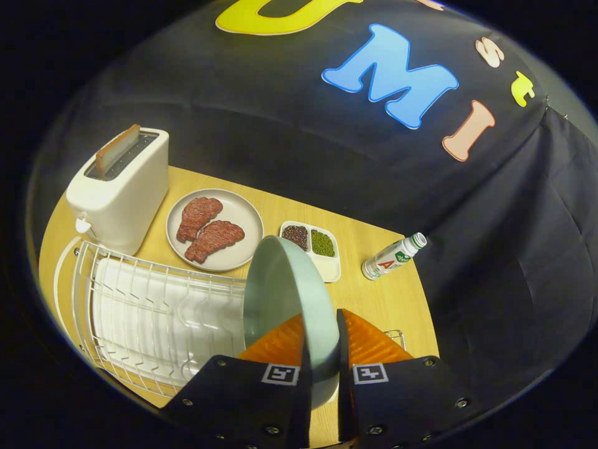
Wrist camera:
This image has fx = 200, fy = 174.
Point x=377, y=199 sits 70 centimetres from the camera.
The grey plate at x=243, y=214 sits 45 centimetres from the camera.
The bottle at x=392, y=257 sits 43 centimetres from the camera.
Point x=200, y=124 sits 42 centimetres from the camera.
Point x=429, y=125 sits 45 centimetres from the camera.
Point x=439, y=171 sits 59 centimetres from the camera.
